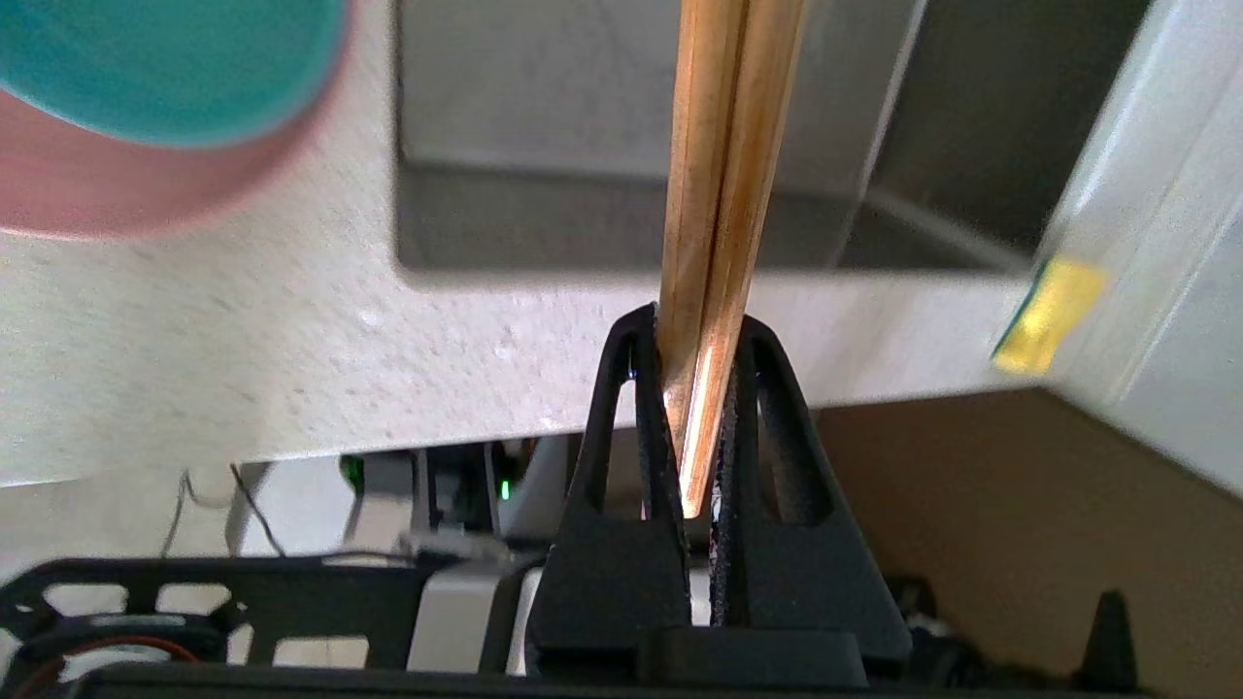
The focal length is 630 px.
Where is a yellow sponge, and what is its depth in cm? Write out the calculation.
Location: (1049, 316)
Edges: (1017, 373), (1081, 263)
Apparent size = sqrt((1081 - 1017)^2 + (373 - 263)^2) = 127 px
Real size: about 10.9 cm
Depth = focal length * real size / apparent size = 630 * 10.9 / 127 = 54.1 cm
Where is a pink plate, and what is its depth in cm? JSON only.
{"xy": [86, 190], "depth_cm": 24.1}
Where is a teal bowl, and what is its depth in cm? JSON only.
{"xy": [165, 58], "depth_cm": 22.7}
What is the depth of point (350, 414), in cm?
34.4
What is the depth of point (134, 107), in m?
0.224
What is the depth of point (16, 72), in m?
0.201
